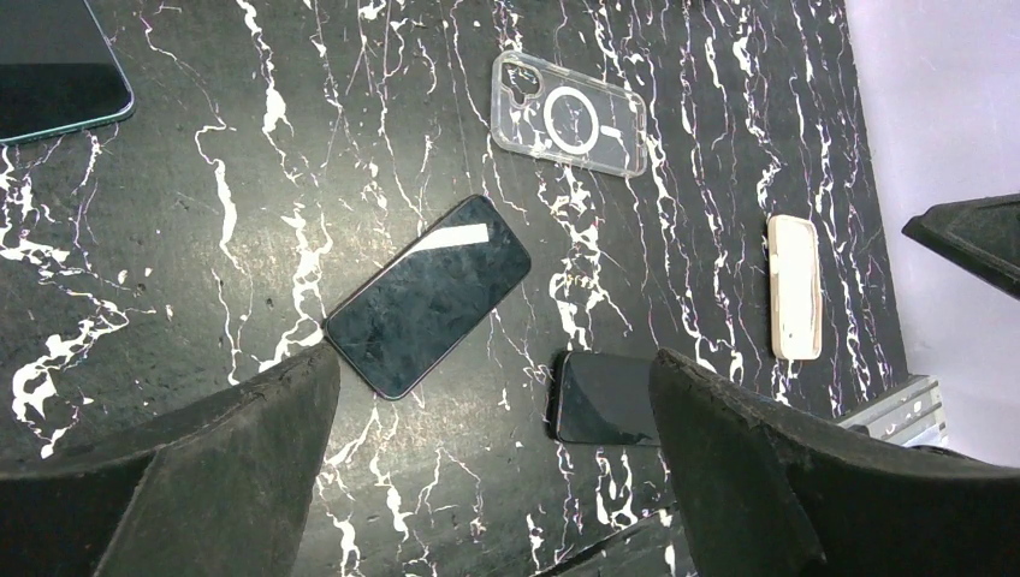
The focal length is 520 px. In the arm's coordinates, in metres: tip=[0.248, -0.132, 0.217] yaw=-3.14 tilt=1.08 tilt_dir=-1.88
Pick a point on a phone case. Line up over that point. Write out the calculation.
Phone case: pixel (575, 125)
Spot straight below the gripper: (331, 354)
Offset right in the image ≈ 0.186 m
Offset up in the image ≈ 0.190 m
Image right, in the arm's axes = (cos(yaw), sin(yaw)) = (cos(-3.14), sin(-3.14)) = (-1.000, -0.002)
Image up, in the arm's axes = (-sin(yaw), cos(yaw)) = (0.002, -1.000)
Move = offset right · image right + offset up · image up = 0.186 · (-1.000, -0.002) + 0.190 · (0.002, -1.000) = (-0.186, -0.190) m
Goal = tip + move = (0.248, -0.132) + (-0.186, -0.190) = (0.062, -0.322) m
Distance to move = √((-0.186)² + (-0.190)²) = 0.266 m
Lined up to begin with (within 0.02 m)? 0.266 ≥ 0.02, so no
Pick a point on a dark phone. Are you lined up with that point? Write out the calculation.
Dark phone: pixel (600, 397)
Spot straight below the gripper: (331, 354)
Offset right in the image ≈ 0.208 m
Offset up in the image ≈ -0.031 m
Image right, in the arm's axes = (cos(yaw), sin(yaw)) = (cos(-3.14), sin(-3.14)) = (-1.000, -0.002)
Image up, in the arm's axes = (-sin(yaw), cos(yaw)) = (0.002, -1.000)
Move = offset right · image right + offset up · image up = 0.208 · (-1.000, -0.002) + (-0.031) · (0.002, -1.000) = (-0.208, 0.031) m
Goal = tip + move = (0.248, -0.132) + (-0.208, 0.031) = (0.040, -0.101) m
Distance to move = √((-0.208)² + 0.031²) = 0.210 m
Lined up (within 0.02 m)? 0.210 ≥ 0.02, so no
